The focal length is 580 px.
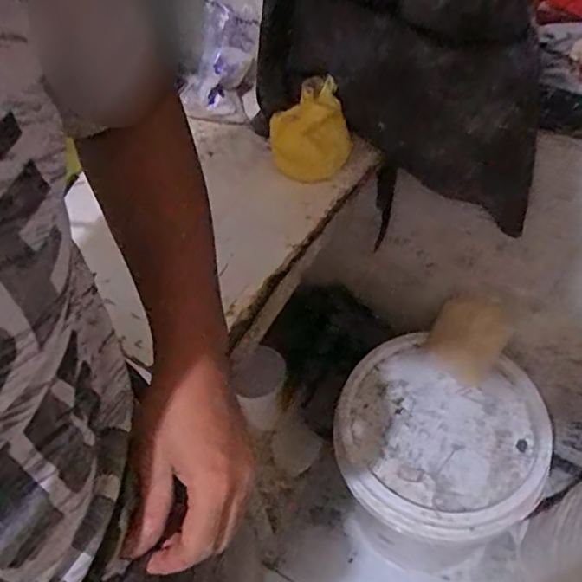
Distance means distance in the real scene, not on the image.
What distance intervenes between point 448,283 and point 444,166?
210 millimetres

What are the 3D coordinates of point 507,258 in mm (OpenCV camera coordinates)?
(282, -42, 750)

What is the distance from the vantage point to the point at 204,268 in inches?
15.16

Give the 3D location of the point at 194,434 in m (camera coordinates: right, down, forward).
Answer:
(-0.057, 0.084, 0.338)

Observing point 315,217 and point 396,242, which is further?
point 396,242

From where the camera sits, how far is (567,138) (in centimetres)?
63.9

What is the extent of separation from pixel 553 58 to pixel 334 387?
2.030 ft

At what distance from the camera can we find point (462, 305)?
0.864 metres

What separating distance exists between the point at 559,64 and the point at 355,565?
93.1 centimetres

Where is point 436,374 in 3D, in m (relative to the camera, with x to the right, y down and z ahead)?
(0.231, 0.133, 0.914)

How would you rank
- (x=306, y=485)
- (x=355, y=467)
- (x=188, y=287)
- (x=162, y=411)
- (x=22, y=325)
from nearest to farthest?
(x=22, y=325), (x=162, y=411), (x=188, y=287), (x=355, y=467), (x=306, y=485)

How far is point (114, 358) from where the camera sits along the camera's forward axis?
347mm

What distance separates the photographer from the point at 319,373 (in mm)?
1036

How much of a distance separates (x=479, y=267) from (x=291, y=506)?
57.1 centimetres

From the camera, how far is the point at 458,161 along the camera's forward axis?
0.704m

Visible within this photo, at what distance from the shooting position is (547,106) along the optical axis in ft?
2.070

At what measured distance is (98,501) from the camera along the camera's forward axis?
12.00 inches

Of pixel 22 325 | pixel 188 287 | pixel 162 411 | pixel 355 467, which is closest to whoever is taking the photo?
pixel 22 325

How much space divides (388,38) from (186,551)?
0.559 metres

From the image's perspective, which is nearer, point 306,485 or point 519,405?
point 519,405

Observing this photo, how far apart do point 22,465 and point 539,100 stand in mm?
623

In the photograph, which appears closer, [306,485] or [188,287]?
[188,287]

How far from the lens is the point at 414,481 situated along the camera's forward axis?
32.36 inches
